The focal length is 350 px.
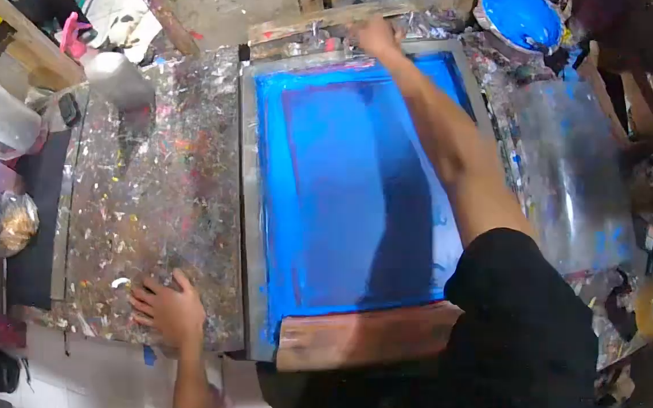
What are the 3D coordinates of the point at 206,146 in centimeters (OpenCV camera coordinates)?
(-22.7, -10.9, 63.8)

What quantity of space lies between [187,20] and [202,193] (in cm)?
40.1

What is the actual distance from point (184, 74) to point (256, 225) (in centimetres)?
38.6

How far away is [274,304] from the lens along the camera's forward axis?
1.797ft

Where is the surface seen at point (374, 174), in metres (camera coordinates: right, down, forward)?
(0.082, -0.049, 0.596)

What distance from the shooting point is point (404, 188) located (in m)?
0.583

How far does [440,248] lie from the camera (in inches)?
22.02

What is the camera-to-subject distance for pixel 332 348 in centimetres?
47.1

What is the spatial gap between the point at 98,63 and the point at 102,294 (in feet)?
1.508

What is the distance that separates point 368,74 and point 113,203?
0.566 metres

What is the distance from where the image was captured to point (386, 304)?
539mm

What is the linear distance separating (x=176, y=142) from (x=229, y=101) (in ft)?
0.437

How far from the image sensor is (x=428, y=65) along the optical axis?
60.9 centimetres

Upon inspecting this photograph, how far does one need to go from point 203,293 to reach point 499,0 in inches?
32.98

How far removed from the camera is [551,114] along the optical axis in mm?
527

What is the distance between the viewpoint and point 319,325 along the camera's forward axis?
0.514m

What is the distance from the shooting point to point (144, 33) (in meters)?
1.484

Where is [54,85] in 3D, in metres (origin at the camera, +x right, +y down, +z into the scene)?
(-0.703, -0.302, 0.681)
